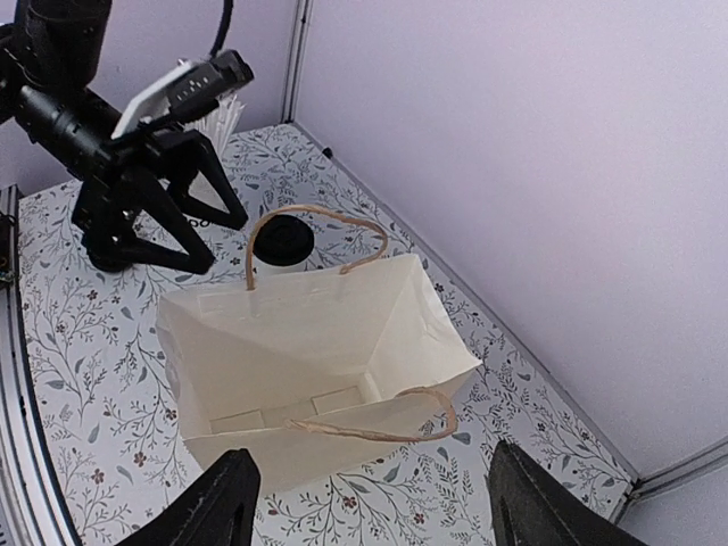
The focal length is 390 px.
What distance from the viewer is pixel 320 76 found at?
2.770 ft

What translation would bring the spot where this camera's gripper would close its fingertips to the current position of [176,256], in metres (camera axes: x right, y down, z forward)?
(-0.120, -0.061, 0.131)

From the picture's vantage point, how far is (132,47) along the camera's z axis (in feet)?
2.023

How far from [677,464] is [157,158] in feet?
2.585

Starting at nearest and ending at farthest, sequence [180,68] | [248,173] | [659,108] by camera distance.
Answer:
[180,68], [659,108], [248,173]

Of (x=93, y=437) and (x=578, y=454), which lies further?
(x=578, y=454)

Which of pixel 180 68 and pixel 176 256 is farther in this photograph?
pixel 176 256

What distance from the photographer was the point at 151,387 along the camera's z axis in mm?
449

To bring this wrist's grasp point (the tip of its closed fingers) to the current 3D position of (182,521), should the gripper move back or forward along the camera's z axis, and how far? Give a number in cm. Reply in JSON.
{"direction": "back", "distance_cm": 3.6}

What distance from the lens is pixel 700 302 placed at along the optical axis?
377 millimetres

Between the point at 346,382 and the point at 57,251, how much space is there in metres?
0.562

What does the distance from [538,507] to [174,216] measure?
0.225m

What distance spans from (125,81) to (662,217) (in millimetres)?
1000

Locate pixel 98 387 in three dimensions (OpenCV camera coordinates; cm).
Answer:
(-36.3, 15.9, 42.5)

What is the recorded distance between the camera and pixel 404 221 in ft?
2.585

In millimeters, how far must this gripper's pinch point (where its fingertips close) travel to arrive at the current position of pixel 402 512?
409

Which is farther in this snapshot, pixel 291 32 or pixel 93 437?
pixel 291 32

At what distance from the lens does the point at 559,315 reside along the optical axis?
57.2 cm

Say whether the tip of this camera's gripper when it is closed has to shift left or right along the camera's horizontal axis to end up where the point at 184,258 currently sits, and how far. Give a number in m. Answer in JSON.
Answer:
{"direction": "left", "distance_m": 0.115}

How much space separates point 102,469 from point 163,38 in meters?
0.802

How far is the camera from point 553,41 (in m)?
0.424

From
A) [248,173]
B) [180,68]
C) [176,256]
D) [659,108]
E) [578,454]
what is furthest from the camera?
[248,173]

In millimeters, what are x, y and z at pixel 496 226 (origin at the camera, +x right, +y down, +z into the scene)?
(218, -72, 619)

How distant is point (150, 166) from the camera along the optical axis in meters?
0.225

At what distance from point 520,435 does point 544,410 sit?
70 millimetres

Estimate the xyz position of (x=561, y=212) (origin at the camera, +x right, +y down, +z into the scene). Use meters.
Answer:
(0.287, -0.085, 0.516)

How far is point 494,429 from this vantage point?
1.696 feet
